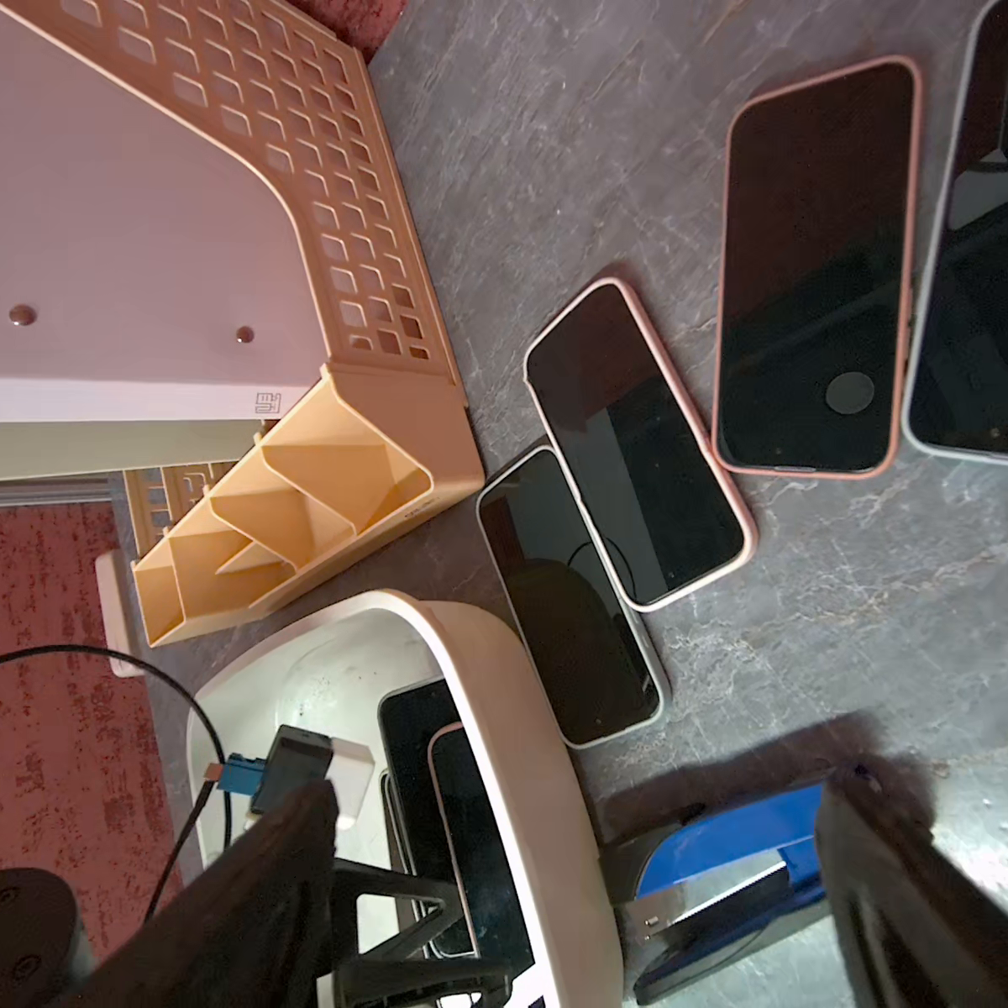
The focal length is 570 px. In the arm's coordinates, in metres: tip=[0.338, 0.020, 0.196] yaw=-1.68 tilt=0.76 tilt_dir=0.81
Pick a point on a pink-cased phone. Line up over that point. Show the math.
Pink-cased phone: at (884, 60)
Going straight down, the gripper lands at: (834, 611)
Error right in the image ≈ 0.017 m
Error up in the image ≈ 0.201 m
Image right, in the arm's axes = (cos(yaw), sin(yaw)) = (cos(-1.68), sin(-1.68)) = (-0.109, -0.994)
Image up, in the arm's axes = (-sin(yaw), cos(yaw)) = (0.994, -0.109)
Move = error right × image right + error up × image up = 0.017 × (-0.109, -0.994) + 0.201 × (0.994, -0.109) = (0.198, -0.039) m
Target = tip + move = (0.338, 0.020) + (0.198, -0.039) = (0.536, -0.019) m
Length of the move = √(0.198² + (-0.039)²) = 0.202 m
Lined up before moving (within 0.02 m)? 0.202 ≥ 0.02, so no
